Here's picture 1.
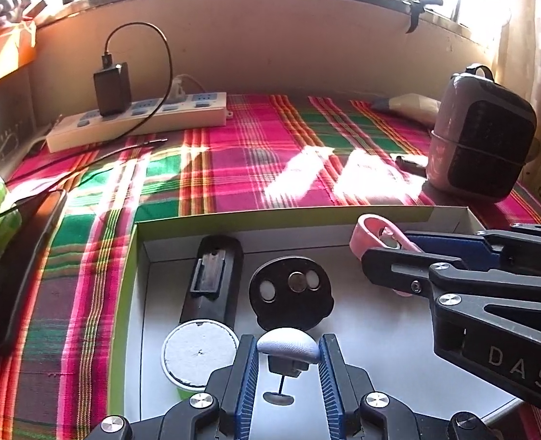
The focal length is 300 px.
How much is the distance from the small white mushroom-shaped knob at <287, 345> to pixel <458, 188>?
10.2 in.

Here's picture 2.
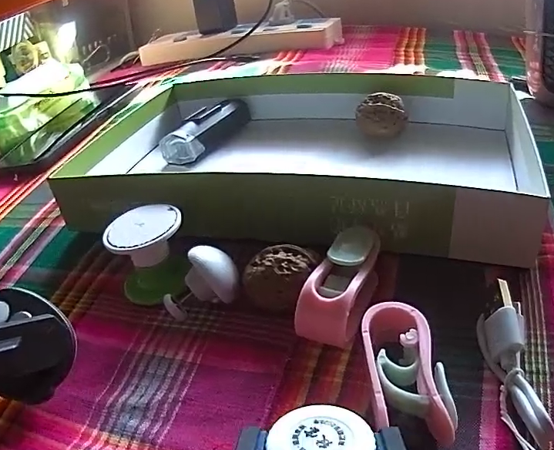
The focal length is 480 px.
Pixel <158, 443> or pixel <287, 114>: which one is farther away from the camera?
Pixel <287, 114>.

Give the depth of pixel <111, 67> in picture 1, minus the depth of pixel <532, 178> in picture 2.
4.6 in.

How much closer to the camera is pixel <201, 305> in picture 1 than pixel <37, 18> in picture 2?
17.0 in.

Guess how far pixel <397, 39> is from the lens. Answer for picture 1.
17.8 in.

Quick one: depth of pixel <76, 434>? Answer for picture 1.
3.8 in.

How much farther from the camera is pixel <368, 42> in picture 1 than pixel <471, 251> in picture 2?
10.8 in.

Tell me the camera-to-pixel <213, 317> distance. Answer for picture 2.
7.3 in.

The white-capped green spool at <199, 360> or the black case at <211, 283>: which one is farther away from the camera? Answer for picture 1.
The black case.

